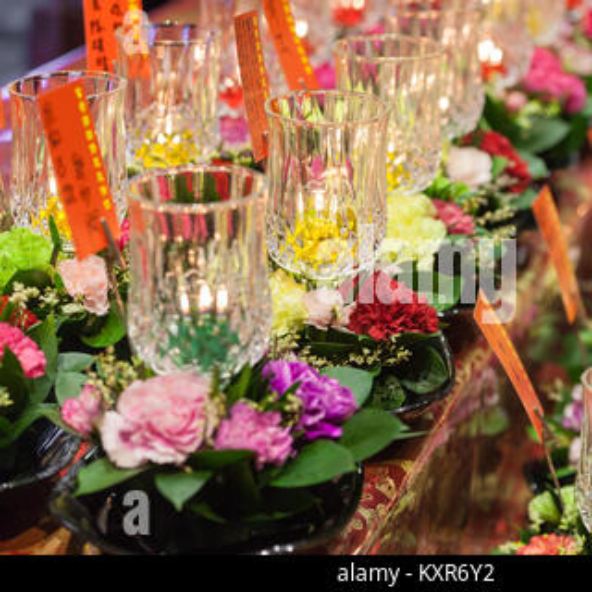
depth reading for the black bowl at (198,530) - 991 millimetres
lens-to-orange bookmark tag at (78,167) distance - 1057 millimetres
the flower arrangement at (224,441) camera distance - 978 millimetres
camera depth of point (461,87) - 1475 millimetres
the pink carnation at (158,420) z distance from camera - 968 millimetres
